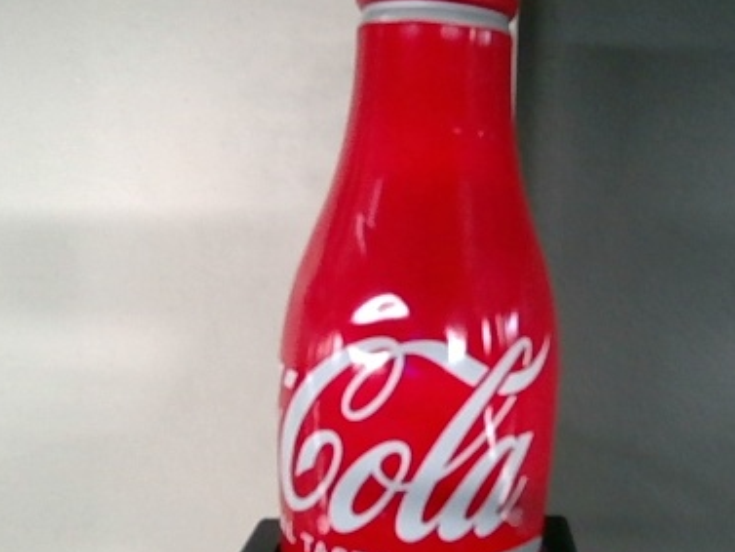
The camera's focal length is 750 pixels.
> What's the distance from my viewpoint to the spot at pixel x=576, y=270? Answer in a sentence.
The spot at pixel x=576, y=270 appears at a camera distance of 229 millimeters.
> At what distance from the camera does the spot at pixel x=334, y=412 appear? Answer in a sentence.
The scene depth at the spot at pixel x=334, y=412 is 116 millimeters.
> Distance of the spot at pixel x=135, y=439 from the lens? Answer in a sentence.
The spot at pixel x=135, y=439 lies at roughly 260 millimeters from the camera.
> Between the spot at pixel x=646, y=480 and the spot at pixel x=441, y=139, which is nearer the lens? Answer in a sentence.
Measured from the camera, the closer of the spot at pixel x=441, y=139 and the spot at pixel x=646, y=480 is the spot at pixel x=441, y=139.
